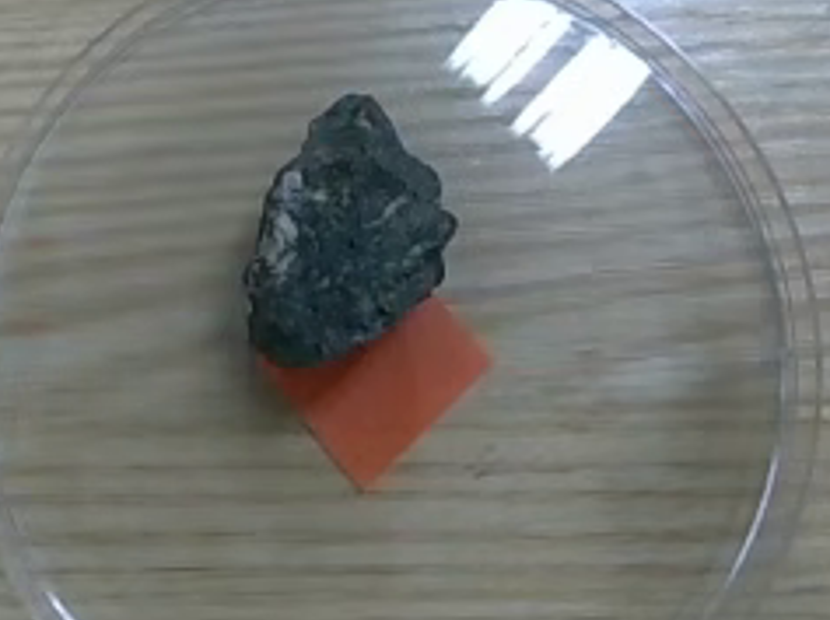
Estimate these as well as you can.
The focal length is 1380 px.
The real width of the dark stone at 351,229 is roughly 2.7 cm.
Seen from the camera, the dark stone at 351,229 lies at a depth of 14.8 cm.
